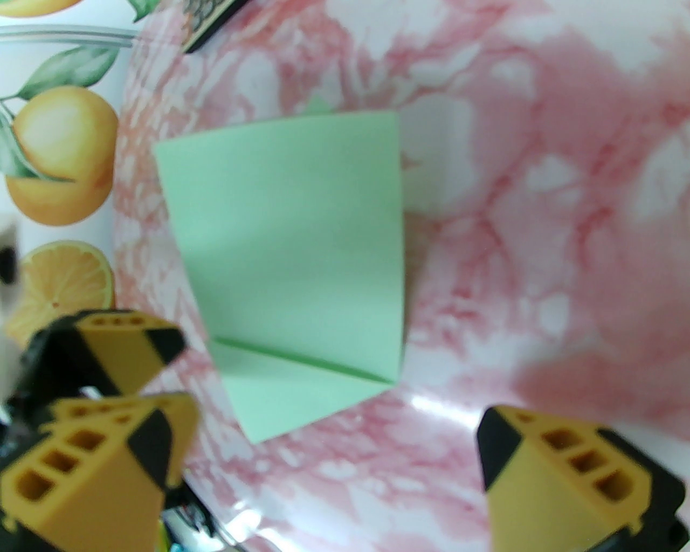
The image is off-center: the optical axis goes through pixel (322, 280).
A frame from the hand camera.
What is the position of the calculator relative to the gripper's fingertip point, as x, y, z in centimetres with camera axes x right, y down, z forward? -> (-9.8, -24.4, 13.0)
